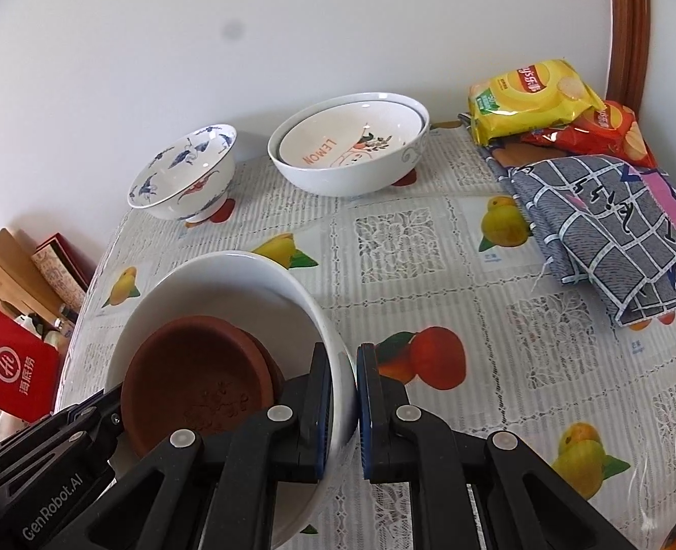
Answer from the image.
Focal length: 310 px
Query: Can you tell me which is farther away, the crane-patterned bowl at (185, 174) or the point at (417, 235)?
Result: The crane-patterned bowl at (185, 174).
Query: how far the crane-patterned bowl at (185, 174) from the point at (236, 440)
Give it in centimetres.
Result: 48cm.
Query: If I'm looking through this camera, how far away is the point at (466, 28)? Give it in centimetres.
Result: 33cm.
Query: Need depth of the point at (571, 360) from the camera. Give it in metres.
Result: 0.20m.
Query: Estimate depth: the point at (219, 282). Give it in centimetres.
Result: 14cm.
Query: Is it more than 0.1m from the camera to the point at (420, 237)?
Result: Yes.
